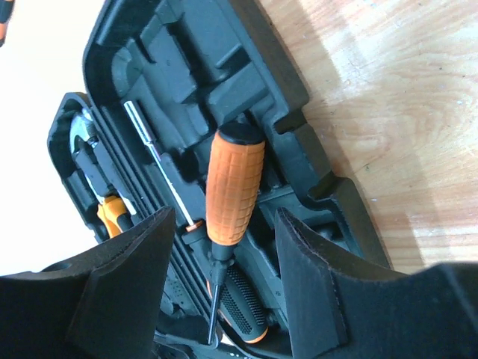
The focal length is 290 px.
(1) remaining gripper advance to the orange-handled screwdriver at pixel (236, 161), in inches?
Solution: 0.3 in
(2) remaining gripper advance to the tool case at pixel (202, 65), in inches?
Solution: 2.6 in
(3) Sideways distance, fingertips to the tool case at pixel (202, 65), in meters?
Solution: 0.013 m to the left
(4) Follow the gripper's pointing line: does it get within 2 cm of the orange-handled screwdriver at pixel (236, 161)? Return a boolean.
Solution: false
